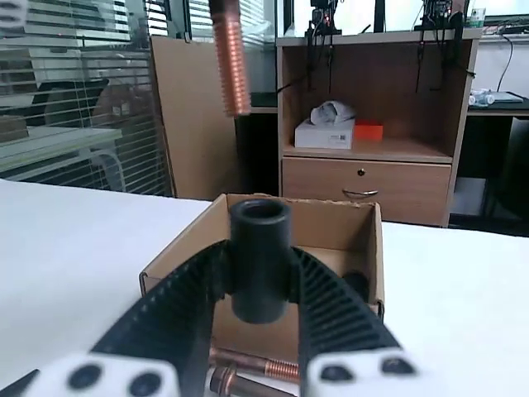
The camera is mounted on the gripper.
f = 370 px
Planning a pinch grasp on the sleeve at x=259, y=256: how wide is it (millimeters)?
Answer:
19 mm.
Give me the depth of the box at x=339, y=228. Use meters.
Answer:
0.331 m.
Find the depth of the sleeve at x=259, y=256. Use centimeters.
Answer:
11.3 cm.
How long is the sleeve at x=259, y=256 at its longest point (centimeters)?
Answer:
4.1 cm.
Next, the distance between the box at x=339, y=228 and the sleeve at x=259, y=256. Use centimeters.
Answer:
22.9 cm.
